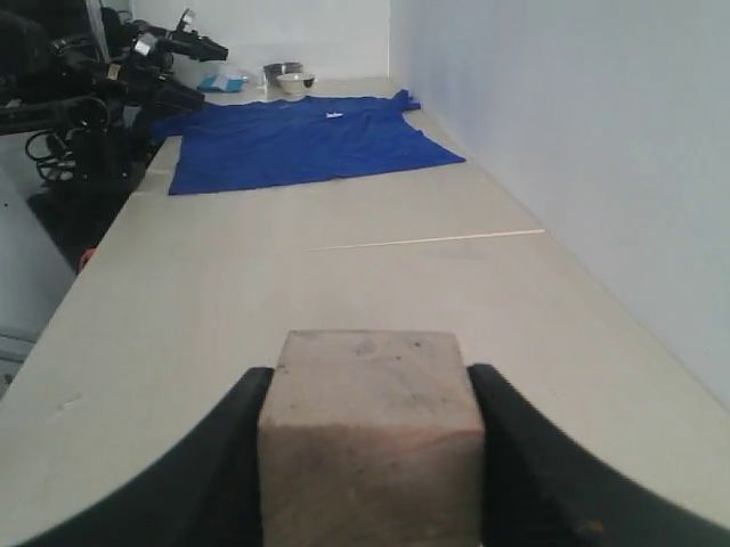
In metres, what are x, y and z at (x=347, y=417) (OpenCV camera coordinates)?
(-0.003, 0.027, 0.093)

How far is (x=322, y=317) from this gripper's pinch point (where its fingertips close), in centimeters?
58.5

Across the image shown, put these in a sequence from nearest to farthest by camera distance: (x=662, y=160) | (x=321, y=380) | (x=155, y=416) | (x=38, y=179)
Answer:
(x=321, y=380), (x=155, y=416), (x=662, y=160), (x=38, y=179)

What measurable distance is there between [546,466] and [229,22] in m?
2.234

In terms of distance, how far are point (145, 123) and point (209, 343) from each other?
103.4cm

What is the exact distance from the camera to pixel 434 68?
5.043ft

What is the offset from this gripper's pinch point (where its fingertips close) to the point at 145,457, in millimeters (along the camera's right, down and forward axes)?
(-196, 151, 387)

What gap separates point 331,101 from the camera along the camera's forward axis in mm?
1773

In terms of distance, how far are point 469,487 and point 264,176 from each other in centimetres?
114.0

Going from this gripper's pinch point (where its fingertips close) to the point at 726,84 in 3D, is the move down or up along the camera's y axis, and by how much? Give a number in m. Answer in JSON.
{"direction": "up", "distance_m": 0.187}

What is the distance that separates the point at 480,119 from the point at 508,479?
3.837 ft

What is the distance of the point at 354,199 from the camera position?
3.441 ft

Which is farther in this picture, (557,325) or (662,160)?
(557,325)

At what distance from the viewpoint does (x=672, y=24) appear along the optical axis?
1.925ft

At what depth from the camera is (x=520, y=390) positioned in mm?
579

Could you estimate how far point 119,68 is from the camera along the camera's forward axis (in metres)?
1.037

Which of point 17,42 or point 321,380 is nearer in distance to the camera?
point 321,380

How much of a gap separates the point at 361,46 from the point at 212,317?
66.67 inches

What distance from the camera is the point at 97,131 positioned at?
1.064m

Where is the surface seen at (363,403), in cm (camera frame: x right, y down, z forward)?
(0.0, 2.6, 9.7)

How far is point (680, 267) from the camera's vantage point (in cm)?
60.0

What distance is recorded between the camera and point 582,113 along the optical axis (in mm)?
777

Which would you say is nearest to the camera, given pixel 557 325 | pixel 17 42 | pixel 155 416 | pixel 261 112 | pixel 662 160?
pixel 155 416

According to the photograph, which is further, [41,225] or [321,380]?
[41,225]

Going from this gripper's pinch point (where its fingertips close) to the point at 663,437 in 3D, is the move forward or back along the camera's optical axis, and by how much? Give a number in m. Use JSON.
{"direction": "forward", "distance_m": 0.398}

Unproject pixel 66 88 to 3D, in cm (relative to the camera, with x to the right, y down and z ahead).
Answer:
(-54.7, -30.2, 104.9)

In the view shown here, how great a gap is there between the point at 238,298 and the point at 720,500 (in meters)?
0.556
